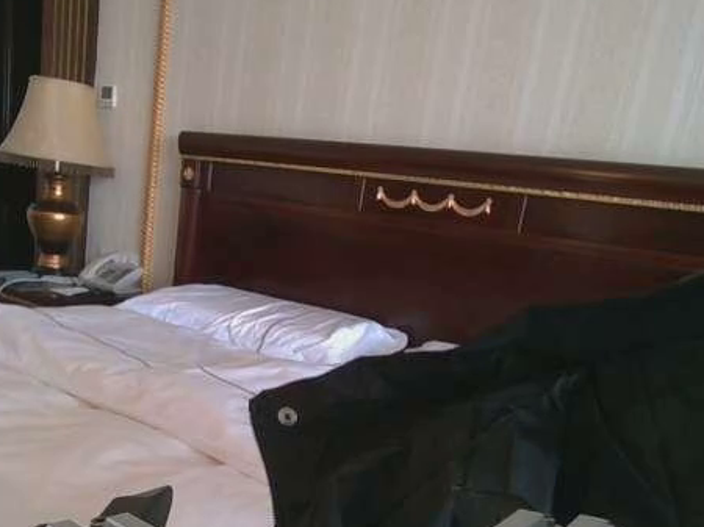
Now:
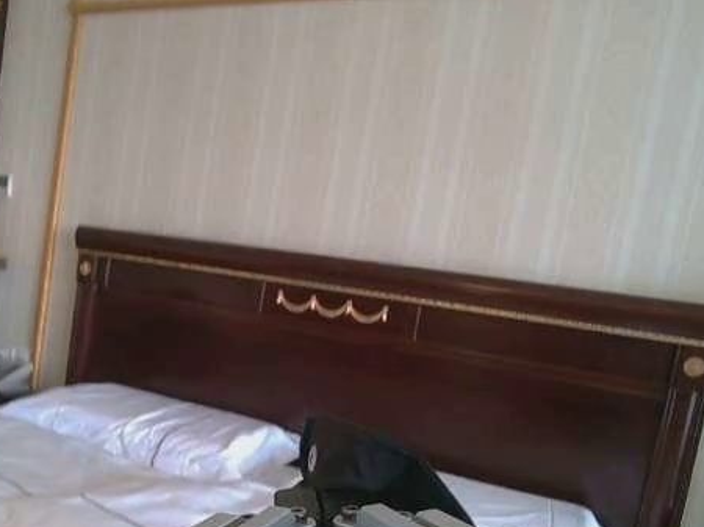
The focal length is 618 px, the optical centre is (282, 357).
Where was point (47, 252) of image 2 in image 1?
[152, 160]
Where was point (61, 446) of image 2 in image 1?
[176, 333]
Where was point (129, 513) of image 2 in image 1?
[242, 383]
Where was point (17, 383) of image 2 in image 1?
[130, 286]
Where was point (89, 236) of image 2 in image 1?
[192, 142]
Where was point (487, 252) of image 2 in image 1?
[602, 135]
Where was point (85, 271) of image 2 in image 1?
[188, 176]
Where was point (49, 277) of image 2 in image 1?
[154, 185]
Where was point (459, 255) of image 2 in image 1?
[571, 140]
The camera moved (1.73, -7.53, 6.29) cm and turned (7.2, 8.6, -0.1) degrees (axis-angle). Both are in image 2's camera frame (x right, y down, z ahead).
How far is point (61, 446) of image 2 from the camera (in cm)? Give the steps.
Match in image 1: (176, 333)
Lens distortion: small
Corrected for the turn = (176, 333) rotated by (-7.2, -8.6, 0.1) degrees = (77, 411)
Parallax in y = 411 - 446 = -35 px
Pixels from centre = 411 - 357 = 54 px
Depth = (focal length * move down - pixels from centre * move ahead) / parallax = (618 * (-7.53) - 54 * 6.29) / (-35) = (-4653.54 - 339.66) / (-35) = -4993.2 / (-35) = 142.7 cm
